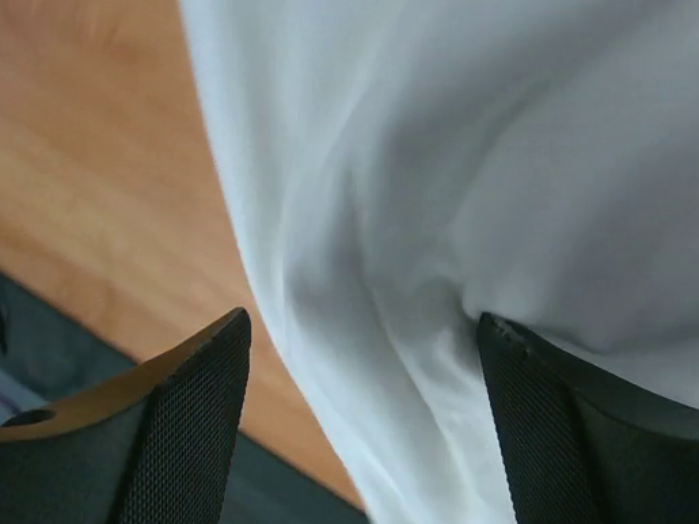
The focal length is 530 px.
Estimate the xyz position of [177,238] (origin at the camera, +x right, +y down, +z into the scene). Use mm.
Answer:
(-67, -9, 206)

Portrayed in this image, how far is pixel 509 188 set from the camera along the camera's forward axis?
0.125 metres

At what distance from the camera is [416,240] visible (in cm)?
14.5

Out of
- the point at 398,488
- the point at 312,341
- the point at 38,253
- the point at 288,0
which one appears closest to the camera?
the point at 288,0

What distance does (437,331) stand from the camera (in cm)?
15.7

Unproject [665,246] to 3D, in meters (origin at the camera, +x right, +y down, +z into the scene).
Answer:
(0.071, -0.003, 0.114)

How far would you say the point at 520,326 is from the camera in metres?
0.124

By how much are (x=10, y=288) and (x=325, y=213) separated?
25.1cm

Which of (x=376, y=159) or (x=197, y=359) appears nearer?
(x=197, y=359)

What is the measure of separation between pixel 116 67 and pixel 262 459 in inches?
7.61

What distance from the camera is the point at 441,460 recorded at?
7.21 inches

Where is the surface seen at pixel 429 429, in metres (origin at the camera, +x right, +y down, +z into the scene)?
(0.027, 0.057, 0.179)

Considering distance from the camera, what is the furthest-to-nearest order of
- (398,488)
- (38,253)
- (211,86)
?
(38,253)
(398,488)
(211,86)

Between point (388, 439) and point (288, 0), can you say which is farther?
point (388, 439)

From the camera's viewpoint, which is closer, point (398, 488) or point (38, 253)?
point (398, 488)

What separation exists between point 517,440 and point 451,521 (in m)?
0.100

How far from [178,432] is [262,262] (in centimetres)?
9.2

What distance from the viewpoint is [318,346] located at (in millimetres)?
177

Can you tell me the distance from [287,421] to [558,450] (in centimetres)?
16.8

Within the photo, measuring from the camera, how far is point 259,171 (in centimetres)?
16.2

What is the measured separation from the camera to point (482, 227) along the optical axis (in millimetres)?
134

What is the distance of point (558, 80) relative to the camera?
10.7cm

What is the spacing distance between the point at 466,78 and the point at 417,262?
5.4 cm
